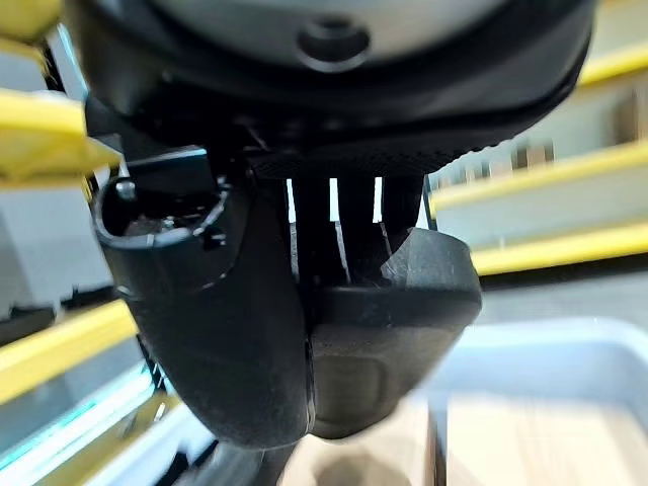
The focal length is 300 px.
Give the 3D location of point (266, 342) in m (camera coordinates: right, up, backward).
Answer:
(-0.012, -0.020, -0.068)

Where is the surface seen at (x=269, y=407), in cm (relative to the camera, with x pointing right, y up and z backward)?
(-1.4, -4.0, -7.8)

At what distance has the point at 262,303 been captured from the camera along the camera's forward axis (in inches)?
2.50

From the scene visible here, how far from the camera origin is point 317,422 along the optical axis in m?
0.121

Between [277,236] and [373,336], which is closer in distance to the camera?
[277,236]

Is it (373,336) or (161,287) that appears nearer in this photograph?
(161,287)

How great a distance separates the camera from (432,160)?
0.072 m

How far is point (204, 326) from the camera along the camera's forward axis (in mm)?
61

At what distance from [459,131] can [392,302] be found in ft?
0.139

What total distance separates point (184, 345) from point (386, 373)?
64mm

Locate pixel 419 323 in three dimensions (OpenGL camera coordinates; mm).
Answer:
(26, -19, -81)

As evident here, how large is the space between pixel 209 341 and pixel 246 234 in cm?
2.4

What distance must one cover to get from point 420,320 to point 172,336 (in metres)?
0.060

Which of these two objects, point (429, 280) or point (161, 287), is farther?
point (429, 280)

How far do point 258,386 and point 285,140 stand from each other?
0.057 meters

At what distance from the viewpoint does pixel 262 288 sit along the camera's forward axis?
0.205 ft

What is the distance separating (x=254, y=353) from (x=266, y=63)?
0.056 m

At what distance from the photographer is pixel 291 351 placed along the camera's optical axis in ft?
0.242

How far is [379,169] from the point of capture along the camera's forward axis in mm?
74

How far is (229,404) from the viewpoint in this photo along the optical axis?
7.5cm

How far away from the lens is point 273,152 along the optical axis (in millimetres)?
63
